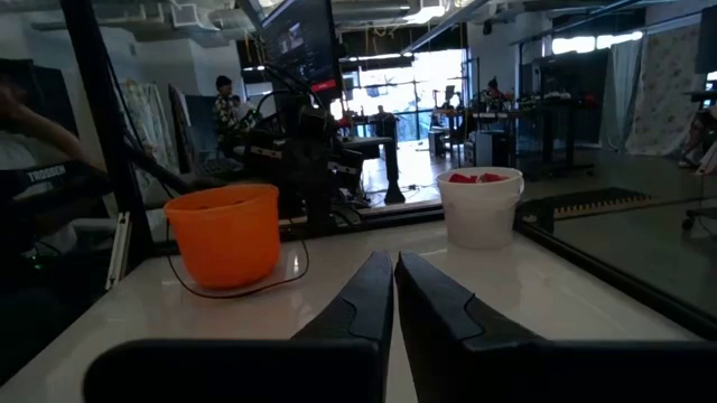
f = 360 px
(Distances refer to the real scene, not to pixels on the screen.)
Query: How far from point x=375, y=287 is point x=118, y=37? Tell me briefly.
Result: I'd say 5.76 m.
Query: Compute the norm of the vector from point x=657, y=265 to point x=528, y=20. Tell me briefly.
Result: Roughly 4.58 m.
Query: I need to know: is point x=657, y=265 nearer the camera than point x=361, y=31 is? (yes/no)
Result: yes
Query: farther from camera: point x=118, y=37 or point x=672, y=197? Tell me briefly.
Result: I'd go with point x=118, y=37.
